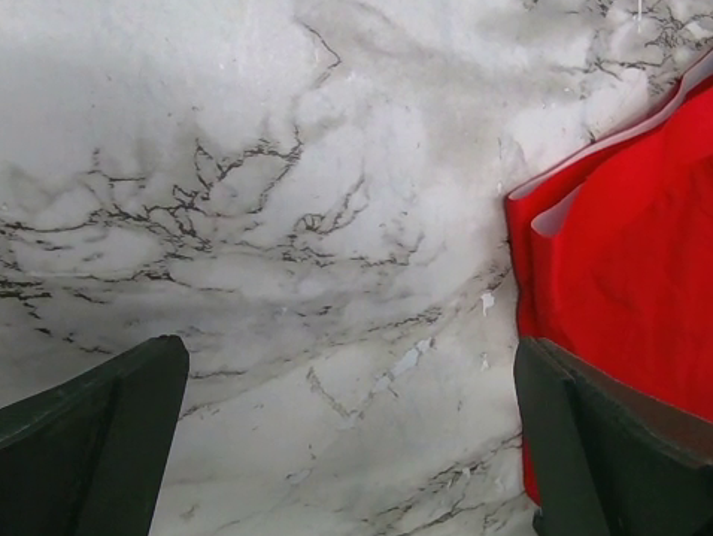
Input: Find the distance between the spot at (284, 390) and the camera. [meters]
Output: 0.188 meters.
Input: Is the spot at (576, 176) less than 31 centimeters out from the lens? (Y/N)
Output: Y.
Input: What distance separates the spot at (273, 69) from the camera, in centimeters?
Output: 15.9 centimeters.
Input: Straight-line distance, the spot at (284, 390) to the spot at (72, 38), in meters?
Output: 0.113 meters.
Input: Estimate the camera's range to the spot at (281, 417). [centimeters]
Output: 19.0 centimeters.
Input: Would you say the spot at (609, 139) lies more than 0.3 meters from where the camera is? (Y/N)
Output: N.
